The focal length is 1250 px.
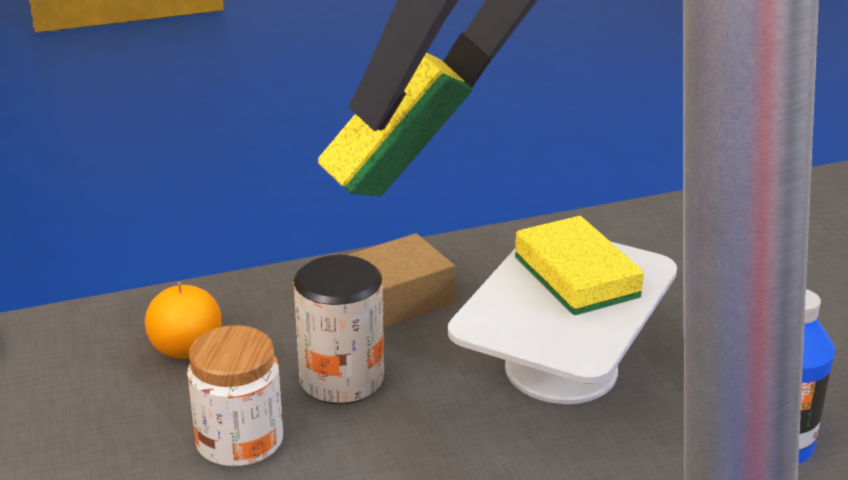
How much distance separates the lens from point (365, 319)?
1.033 metres

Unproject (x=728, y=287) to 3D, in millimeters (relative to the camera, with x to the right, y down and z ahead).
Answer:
(142, 22, 585)

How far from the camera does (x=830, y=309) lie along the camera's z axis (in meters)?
1.200

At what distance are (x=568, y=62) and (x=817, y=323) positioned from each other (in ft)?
7.968

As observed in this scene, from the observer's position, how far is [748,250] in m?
0.574

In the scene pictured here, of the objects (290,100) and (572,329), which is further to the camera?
(290,100)

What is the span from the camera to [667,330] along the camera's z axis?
3.836 ft

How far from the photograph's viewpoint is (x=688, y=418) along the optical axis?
2.094 feet

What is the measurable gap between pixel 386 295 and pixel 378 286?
0.118 meters

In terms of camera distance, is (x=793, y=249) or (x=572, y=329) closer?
(x=793, y=249)

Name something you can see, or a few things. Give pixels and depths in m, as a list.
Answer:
- jar (235, 395): 0.961 m

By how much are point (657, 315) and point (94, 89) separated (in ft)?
7.519

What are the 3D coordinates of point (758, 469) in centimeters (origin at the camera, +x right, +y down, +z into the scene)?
(16.7, 11.4, 62.4)

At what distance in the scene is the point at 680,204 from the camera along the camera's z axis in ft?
4.518

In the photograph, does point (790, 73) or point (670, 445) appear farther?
point (670, 445)

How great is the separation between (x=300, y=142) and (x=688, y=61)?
2.397 meters

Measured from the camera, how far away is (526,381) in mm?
1088

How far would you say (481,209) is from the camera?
264.8cm
